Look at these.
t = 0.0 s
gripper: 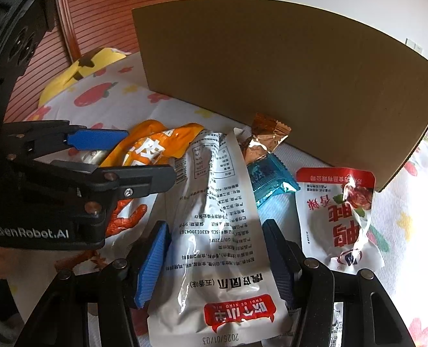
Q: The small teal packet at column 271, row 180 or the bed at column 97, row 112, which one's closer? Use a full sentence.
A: Comparing the bed at column 97, row 112 and the small teal packet at column 271, row 180, the smaller distance from the camera belongs to the small teal packet.
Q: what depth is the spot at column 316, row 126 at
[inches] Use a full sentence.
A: The distance between the lens and the spot at column 316, row 126 is 5.3 inches.
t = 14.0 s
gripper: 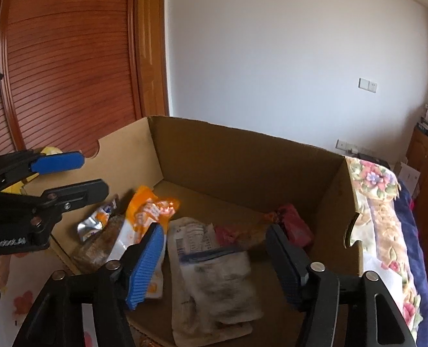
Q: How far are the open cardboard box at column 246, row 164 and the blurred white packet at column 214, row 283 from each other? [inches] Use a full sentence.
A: The distance of the open cardboard box at column 246, row 164 from the blurred white packet at column 214, row 283 is about 6.0 inches.
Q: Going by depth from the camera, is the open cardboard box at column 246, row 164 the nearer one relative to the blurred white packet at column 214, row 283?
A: no
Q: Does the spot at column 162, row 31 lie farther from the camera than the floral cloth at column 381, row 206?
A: yes
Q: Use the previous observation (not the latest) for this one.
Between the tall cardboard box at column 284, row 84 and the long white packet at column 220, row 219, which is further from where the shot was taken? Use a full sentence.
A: Of the long white packet at column 220, row 219 and the tall cardboard box at column 284, row 84, the one with the larger depth is the tall cardboard box.
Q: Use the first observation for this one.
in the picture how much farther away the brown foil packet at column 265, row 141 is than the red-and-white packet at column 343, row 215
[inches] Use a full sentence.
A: The depth offset of the brown foil packet at column 265, row 141 relative to the red-and-white packet at column 343, row 215 is 1.6 inches.
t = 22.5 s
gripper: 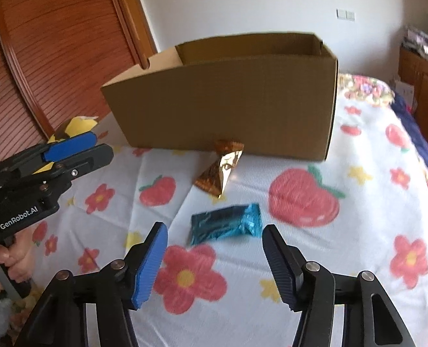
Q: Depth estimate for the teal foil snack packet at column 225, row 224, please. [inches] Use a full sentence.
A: The teal foil snack packet at column 225, row 224 sits 6.6 inches from the camera.
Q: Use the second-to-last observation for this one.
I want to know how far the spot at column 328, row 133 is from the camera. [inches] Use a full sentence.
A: The depth of the spot at column 328, row 133 is 58.7 inches.
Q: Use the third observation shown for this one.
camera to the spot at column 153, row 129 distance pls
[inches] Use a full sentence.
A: The camera sees the spot at column 153, row 129 at a depth of 10.2 inches.
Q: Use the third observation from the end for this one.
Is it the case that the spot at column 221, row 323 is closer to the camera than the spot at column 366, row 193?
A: yes
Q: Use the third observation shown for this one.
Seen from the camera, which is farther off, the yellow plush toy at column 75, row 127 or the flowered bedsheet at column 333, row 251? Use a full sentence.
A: Of the yellow plush toy at column 75, row 127 and the flowered bedsheet at column 333, row 251, the one farther from the camera is the yellow plush toy.
